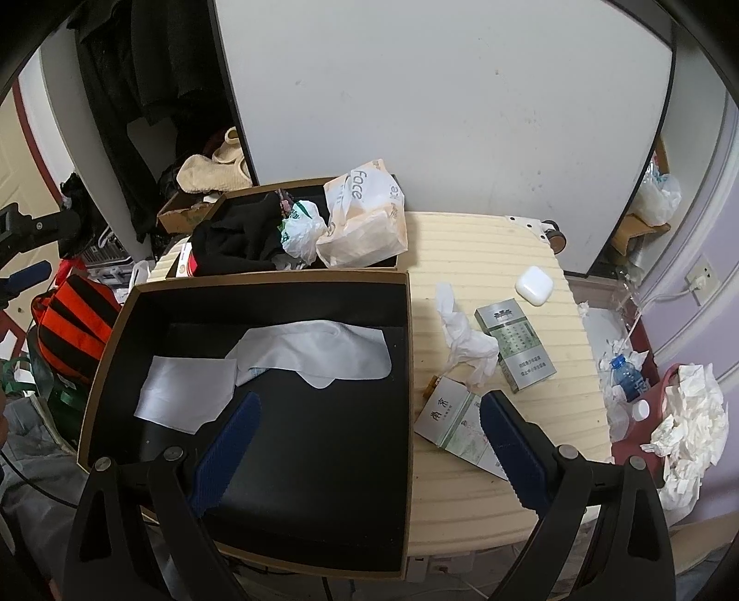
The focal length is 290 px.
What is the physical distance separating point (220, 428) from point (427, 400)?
0.198 m

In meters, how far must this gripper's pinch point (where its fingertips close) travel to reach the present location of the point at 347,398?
0.130

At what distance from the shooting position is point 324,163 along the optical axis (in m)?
0.413

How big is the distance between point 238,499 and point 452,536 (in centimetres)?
19.2

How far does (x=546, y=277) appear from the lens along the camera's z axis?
0.299m

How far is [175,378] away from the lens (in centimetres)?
26.9

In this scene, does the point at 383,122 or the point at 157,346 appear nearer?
the point at 157,346

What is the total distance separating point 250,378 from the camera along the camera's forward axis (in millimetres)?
265

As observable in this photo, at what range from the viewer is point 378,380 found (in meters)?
0.260

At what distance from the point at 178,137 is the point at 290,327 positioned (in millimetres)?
858

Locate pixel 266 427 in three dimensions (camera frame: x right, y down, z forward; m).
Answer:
(-0.094, 0.104, 0.239)

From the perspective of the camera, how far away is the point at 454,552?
0.175 metres

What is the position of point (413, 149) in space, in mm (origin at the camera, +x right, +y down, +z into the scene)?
(70, -254, 376)

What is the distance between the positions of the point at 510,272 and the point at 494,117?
0.231 metres

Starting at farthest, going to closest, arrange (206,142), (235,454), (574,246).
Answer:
(206,142), (574,246), (235,454)

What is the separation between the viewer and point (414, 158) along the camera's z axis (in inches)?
15.34

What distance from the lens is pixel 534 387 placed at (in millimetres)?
247

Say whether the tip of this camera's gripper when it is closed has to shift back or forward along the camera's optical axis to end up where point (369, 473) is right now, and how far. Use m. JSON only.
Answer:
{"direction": "forward", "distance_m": 0.085}

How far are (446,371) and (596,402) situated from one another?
7.44 inches

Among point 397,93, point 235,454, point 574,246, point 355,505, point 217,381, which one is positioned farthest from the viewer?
point 574,246

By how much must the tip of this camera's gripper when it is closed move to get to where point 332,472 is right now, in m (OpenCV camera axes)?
(-0.031, 0.096, 0.087)

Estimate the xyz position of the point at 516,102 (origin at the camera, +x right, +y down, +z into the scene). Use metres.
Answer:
(0.211, -0.303, 0.276)

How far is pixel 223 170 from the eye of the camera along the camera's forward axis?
0.533 metres

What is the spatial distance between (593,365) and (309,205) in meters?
0.374

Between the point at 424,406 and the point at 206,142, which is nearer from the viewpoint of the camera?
the point at 424,406

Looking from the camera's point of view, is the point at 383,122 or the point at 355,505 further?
the point at 383,122

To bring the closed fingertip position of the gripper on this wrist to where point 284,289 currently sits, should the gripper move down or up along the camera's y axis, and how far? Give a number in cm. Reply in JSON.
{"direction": "up", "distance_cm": 6.1}
